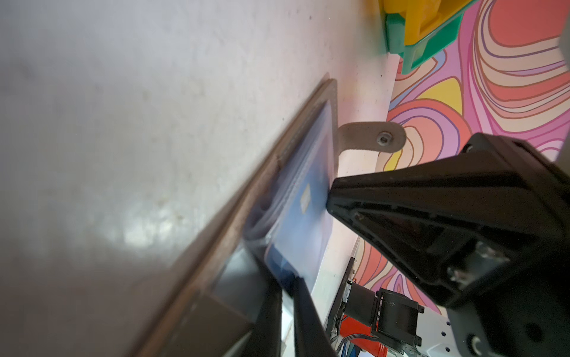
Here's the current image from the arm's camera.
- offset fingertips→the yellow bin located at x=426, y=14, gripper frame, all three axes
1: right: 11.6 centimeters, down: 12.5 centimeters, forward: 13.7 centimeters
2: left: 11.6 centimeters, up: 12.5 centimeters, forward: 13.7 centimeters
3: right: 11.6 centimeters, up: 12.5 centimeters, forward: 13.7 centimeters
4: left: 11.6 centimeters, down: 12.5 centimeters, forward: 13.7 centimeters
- 3
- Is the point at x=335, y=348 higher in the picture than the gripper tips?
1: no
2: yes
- 1
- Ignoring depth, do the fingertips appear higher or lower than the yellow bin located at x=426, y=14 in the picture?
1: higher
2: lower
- 2
